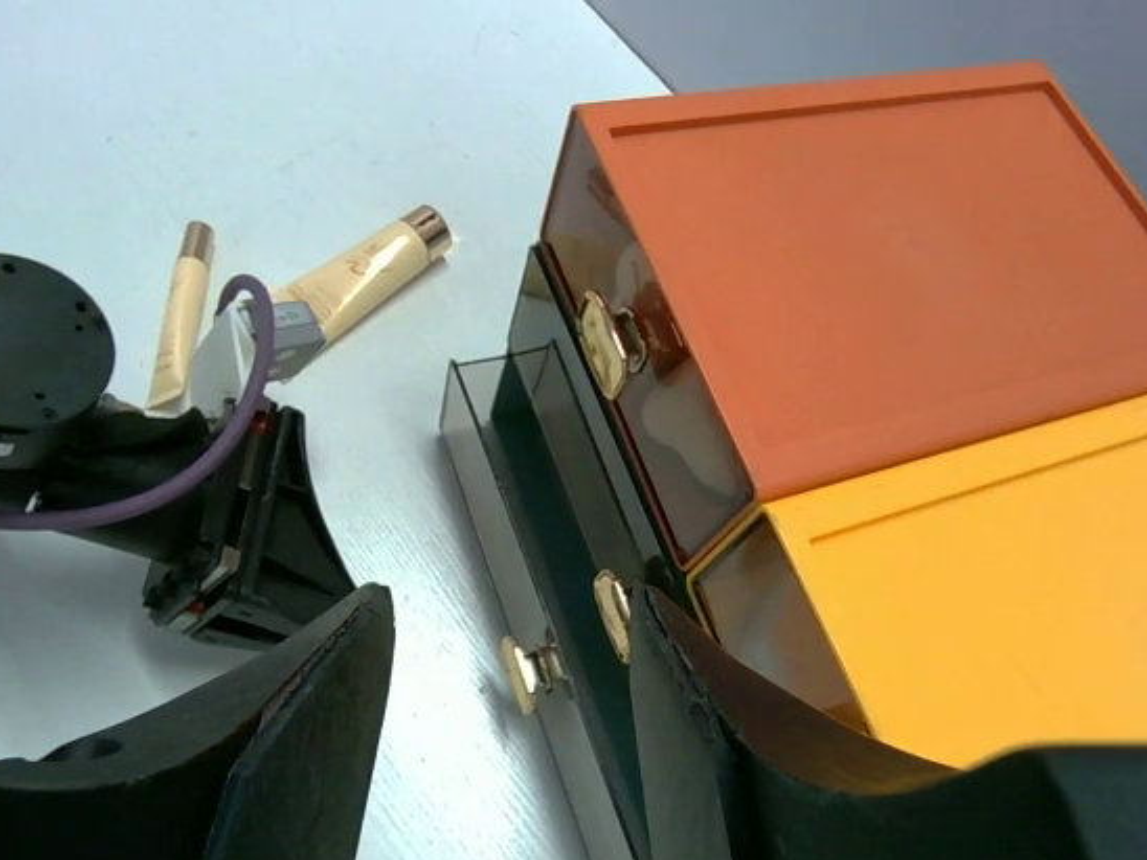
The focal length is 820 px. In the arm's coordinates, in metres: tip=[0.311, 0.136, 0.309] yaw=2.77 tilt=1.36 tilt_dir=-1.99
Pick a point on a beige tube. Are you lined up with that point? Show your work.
Beige tube: at (367, 262)
Going straight down, the gripper lands at: (403, 807)
Offset right in the picture ≈ -0.051 m
Offset up in the picture ≈ 0.313 m
Picture right, in the arm's axes = (cos(yaw), sin(yaw)) = (cos(2.77), sin(2.77)) = (-0.932, 0.363)
Picture up, in the arm's axes = (-sin(yaw), cos(yaw)) = (-0.363, -0.932)
Move = offset right × picture right + offset up × picture up = -0.051 × (-0.932, 0.363) + 0.313 × (-0.363, -0.932) = (-0.066, -0.310) m
Goal = tip + move = (0.311, 0.136) + (-0.066, -0.310) = (0.245, -0.174) m
Distance to move = √((-0.066)² + (-0.310)²) = 0.317 m
Lined up (within 0.02 m)? 0.317 ≥ 0.02, so no
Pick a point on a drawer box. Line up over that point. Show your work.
Drawer box: at (859, 275)
Going straight down, the gripper lands at: (403, 807)
Offset right in the picture ≈ 0.133 m
Offset up in the picture ≈ 0.157 m
Picture right, in the arm's axes = (cos(yaw), sin(yaw)) = (cos(2.77), sin(2.77)) = (-0.932, 0.363)
Picture up, in the arm's axes = (-sin(yaw), cos(yaw)) = (-0.363, -0.932)
Move = offset right × picture right + offset up × picture up = 0.133 × (-0.932, 0.363) + 0.157 × (-0.363, -0.932) = (-0.181, -0.098) m
Goal = tip + move = (0.311, 0.136) + (-0.181, -0.098) = (0.130, 0.038) m
Distance to move = √((-0.181)² + (-0.098)²) = 0.206 m
Already lined up (within 0.02 m)? 0.206 ≥ 0.02, so no
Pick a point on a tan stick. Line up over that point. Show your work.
Tan stick: at (185, 314)
Going straight down, the gripper lands at: (403, 807)
Offset right in the picture ≈ -0.151 m
Offset up in the picture ≈ 0.265 m
Picture right, in the arm's axes = (cos(yaw), sin(yaw)) = (cos(2.77), sin(2.77)) = (-0.932, 0.363)
Picture up, in the arm's axes = (-sin(yaw), cos(yaw)) = (-0.363, -0.932)
Move = offset right × picture right + offset up × picture up = -0.151 × (-0.932, 0.363) + 0.265 × (-0.363, -0.932) = (0.045, -0.302) m
Goal = tip + move = (0.311, 0.136) + (0.045, -0.302) = (0.356, -0.166) m
Distance to move = √(0.045² + (-0.302)²) = 0.305 m
Already lined up (within 0.02 m)? 0.305 ≥ 0.02, so no
